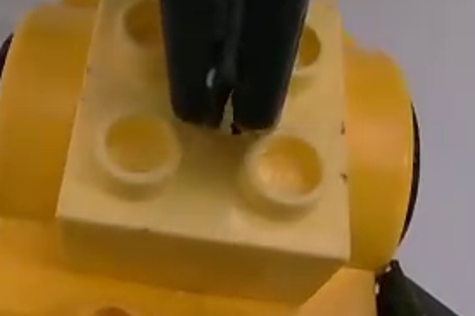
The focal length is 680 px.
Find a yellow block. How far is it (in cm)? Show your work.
Pixel: (175, 204)
Endpoints: (77, 115), (346, 157)
Apparent size = √((346 − 77)² + (157 − 115)²) = 272 px
Actual size ≈ 3.1 cm
Distance = focal length × actual size / apparent size = 680 × 3.1 / 272 = 7.8 cm
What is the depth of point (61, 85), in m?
0.089
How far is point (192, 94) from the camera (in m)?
0.072
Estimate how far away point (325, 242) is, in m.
0.074
